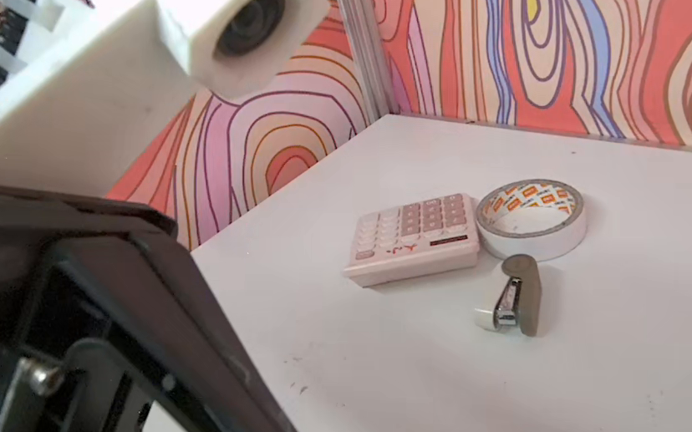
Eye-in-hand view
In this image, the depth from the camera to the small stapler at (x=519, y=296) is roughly 43.7 centimeters.
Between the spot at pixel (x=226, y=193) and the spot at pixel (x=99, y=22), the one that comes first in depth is the spot at pixel (x=99, y=22).
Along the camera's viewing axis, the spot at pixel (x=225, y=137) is 75.0 centimeters out.
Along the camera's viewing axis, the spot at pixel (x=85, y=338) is 10.4 centimeters out.
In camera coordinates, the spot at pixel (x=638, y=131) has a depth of 63.7 centimeters.
